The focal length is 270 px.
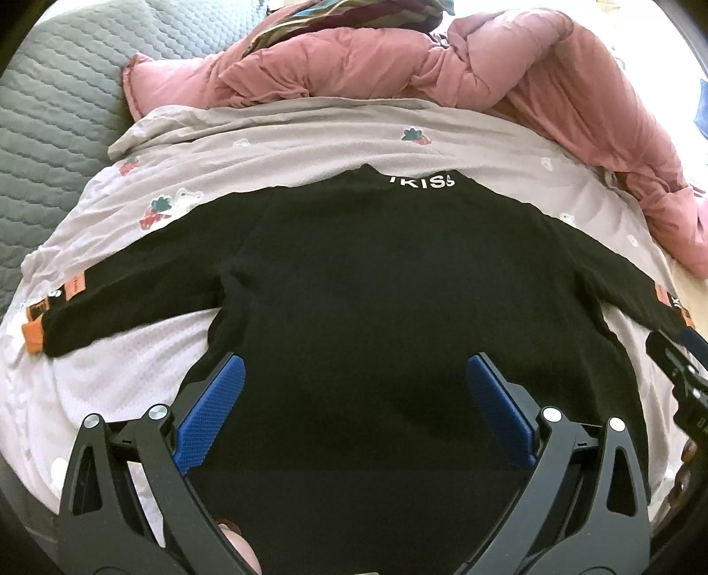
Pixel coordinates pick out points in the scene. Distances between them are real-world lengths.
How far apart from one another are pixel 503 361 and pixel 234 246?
26.3 cm

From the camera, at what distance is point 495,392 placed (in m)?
0.08

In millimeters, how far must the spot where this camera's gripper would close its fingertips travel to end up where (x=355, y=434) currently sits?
61

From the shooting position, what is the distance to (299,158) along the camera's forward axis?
37.1 cm

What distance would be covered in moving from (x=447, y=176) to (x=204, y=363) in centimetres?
36.2

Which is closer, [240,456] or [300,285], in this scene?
[240,456]

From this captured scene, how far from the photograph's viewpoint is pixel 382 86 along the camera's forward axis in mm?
458

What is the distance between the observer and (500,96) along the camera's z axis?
42.7 centimetres

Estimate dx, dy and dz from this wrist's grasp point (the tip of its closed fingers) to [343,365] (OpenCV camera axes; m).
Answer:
(-0.007, 0.021, 0.048)

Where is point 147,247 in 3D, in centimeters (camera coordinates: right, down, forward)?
(-24.6, -4.1, 25.6)

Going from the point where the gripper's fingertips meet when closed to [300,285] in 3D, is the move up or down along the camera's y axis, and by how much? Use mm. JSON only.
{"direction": "up", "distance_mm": 33}

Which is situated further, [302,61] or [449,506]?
[302,61]

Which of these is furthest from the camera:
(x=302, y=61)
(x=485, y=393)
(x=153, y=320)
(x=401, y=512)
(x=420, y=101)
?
(x=420, y=101)

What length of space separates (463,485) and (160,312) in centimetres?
28.0

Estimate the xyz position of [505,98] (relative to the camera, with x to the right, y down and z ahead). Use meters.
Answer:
(0.371, -0.450, 0.478)

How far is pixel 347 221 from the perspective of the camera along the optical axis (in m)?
0.28

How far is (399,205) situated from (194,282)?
0.766 ft

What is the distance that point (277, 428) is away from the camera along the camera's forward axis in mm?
144

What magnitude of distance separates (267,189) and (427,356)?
0.27m

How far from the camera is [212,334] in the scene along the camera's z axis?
18.7 centimetres

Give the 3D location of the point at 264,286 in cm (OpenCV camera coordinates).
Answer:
(-7.6, 0.4, 22.5)

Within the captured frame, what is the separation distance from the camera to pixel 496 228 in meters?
0.29

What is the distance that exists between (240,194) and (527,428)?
1.132ft

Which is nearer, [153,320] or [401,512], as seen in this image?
[401,512]

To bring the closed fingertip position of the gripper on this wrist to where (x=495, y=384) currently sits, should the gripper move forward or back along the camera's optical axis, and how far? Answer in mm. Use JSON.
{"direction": "back", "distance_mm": 46}

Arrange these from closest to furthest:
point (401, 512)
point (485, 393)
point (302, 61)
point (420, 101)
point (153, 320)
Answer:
point (485, 393), point (401, 512), point (153, 320), point (302, 61), point (420, 101)

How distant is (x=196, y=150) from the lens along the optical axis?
1.364 ft
